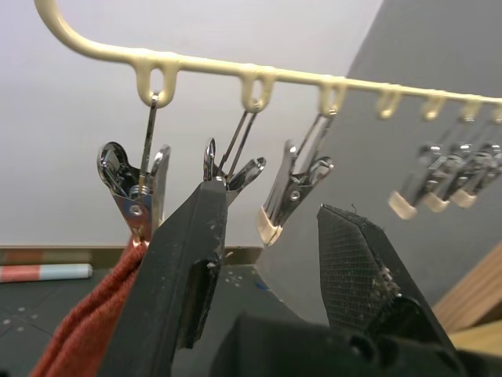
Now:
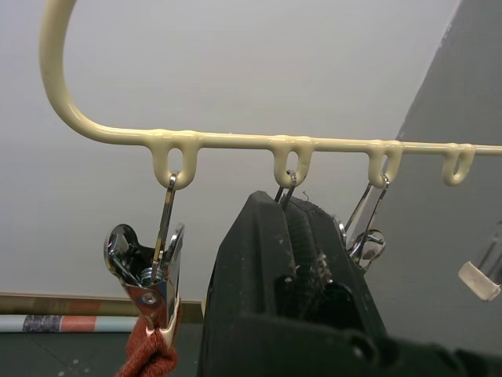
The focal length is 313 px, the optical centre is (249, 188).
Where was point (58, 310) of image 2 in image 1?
out of view
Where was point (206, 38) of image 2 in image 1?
out of view
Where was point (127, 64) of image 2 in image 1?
out of view
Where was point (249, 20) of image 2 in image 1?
out of view
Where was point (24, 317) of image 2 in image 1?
out of view
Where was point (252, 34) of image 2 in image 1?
out of view
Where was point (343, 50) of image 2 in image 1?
out of view
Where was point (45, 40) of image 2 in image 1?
out of view
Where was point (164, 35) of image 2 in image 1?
out of view
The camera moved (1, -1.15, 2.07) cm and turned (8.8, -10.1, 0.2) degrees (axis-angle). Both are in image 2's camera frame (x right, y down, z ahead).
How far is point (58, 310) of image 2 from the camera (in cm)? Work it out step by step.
Match in image 1: out of view, so can't triangulate
Depth by eye ≈ 82.4 cm
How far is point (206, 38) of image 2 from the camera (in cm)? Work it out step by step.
Match in image 1: out of view, so can't triangulate
Depth by eye ≈ 60.2 cm
